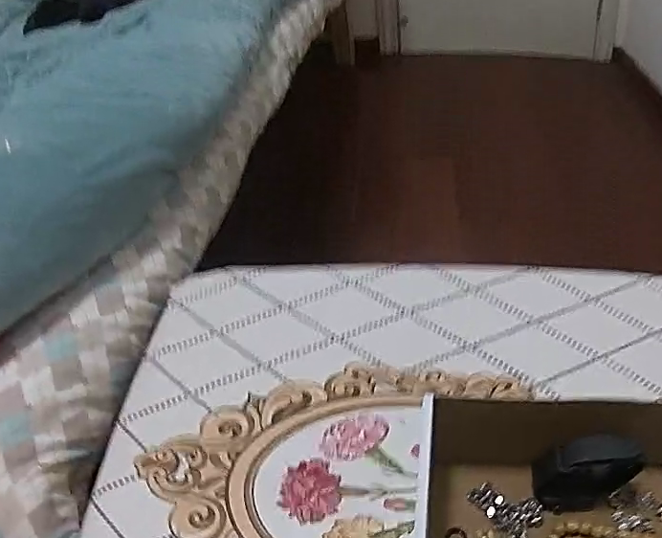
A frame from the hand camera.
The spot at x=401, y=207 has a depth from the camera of 1.40 metres.
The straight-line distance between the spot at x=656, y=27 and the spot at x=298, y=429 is 1.96 metres.
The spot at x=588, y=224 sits 1.29 metres from the camera.
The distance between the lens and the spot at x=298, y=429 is 0.41 metres.
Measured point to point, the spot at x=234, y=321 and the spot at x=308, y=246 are 0.82 metres apart.
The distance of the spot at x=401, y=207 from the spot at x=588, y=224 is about 0.45 metres.
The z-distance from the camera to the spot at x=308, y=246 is 1.32 metres.
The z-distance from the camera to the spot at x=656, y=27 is 1.69 metres.
